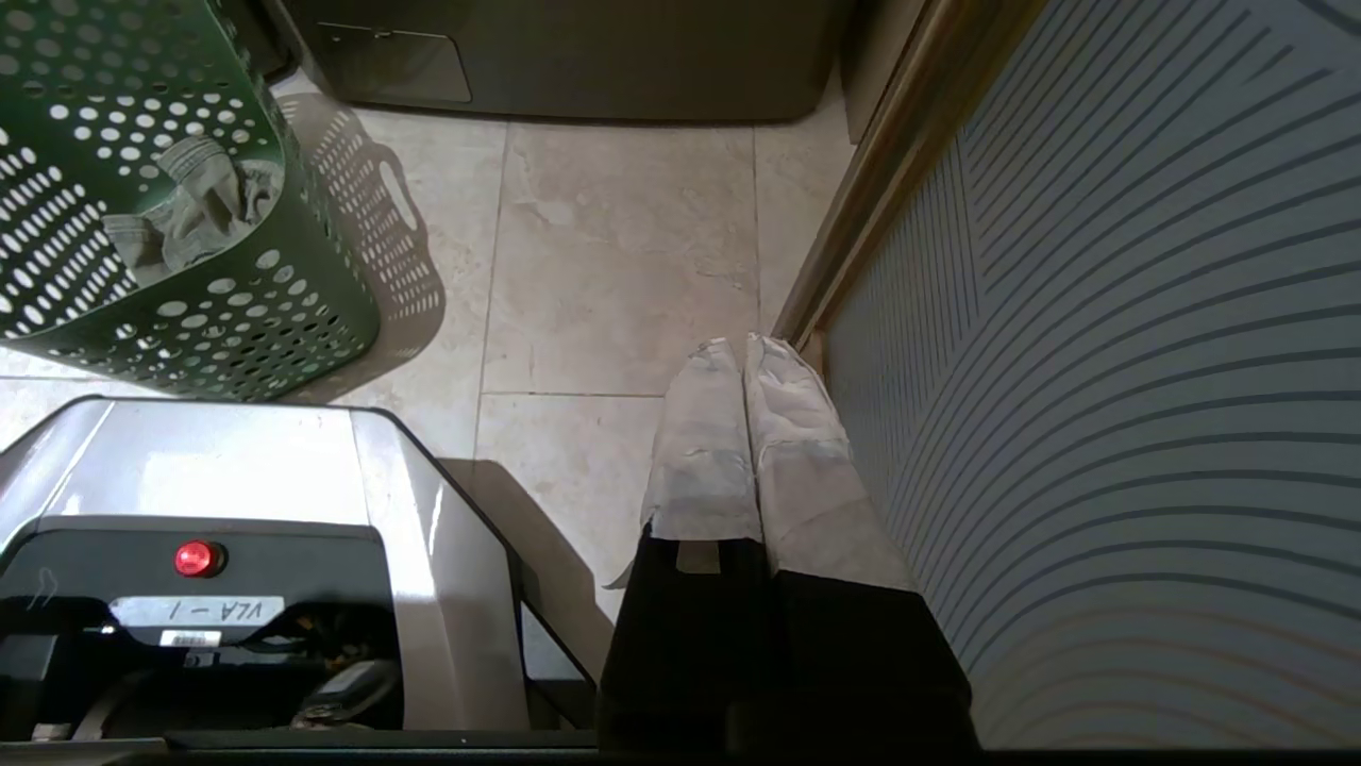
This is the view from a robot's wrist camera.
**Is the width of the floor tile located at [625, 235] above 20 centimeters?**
Yes

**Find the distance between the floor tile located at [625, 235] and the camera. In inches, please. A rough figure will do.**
Approximately 34 inches

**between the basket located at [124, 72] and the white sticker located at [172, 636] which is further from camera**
The basket

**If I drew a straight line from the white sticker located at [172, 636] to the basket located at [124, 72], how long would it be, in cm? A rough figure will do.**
Approximately 59 centimeters

